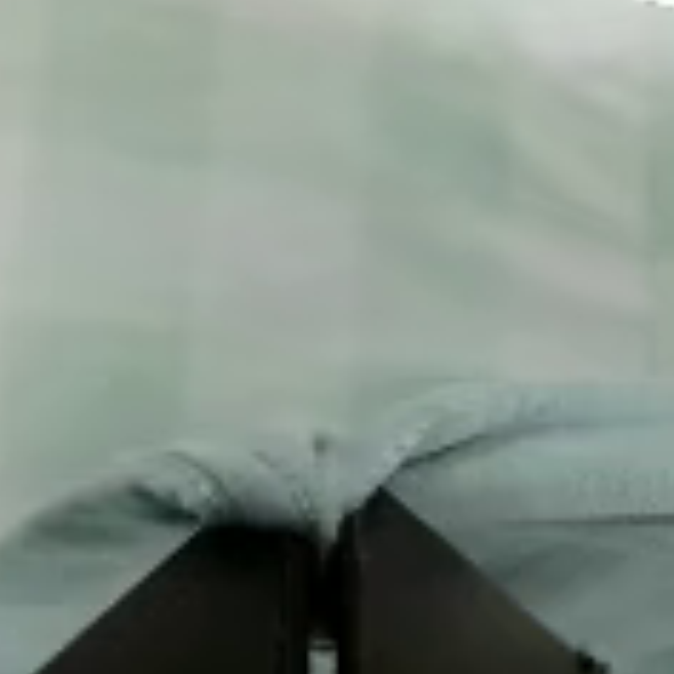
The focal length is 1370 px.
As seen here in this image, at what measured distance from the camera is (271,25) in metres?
0.32

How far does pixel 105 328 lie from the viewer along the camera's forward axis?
0.29 meters

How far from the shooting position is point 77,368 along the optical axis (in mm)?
291

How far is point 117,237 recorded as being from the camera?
30.0 cm

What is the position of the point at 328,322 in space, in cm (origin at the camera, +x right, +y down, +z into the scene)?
(-0.2, -0.3, 31.4)

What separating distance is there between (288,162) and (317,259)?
24 mm

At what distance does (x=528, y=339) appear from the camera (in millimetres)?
332

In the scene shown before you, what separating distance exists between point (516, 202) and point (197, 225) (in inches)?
3.24

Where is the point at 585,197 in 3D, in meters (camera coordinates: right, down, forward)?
(0.063, -0.035, 0.346)

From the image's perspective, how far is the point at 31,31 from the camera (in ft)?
0.99

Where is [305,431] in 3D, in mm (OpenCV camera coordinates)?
(-7, 21, 307)

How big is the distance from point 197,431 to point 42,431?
3.3cm

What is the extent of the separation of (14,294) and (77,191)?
27 mm

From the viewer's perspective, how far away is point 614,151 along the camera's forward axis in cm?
35.2

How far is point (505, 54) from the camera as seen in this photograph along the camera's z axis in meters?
0.34

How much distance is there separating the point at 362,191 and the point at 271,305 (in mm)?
37

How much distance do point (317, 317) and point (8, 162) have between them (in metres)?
0.08

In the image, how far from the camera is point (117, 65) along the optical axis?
30.8cm
